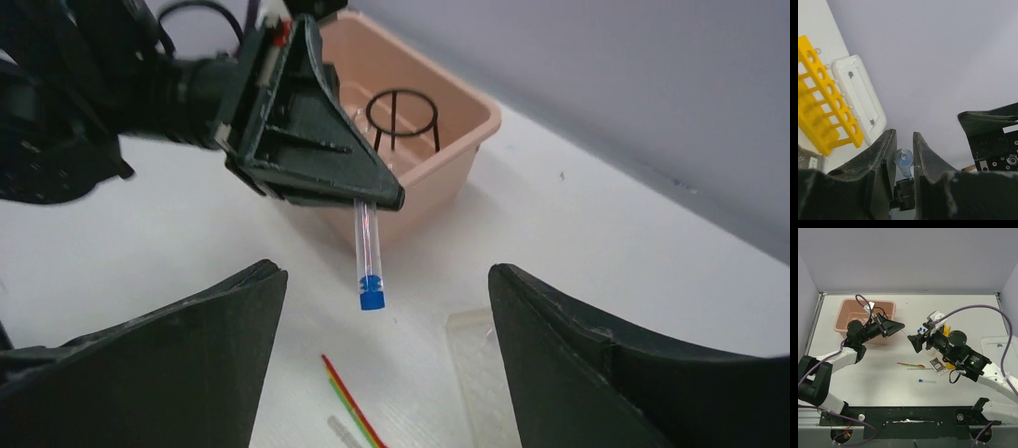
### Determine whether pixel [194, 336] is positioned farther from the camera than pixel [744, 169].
no

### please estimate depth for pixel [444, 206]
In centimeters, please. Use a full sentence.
In camera coordinates, pixel [444, 206] has a depth of 52.4 centimeters.

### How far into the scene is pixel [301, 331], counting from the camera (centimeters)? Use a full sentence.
In camera coordinates, pixel [301, 331] has a depth of 43.2 centimeters.

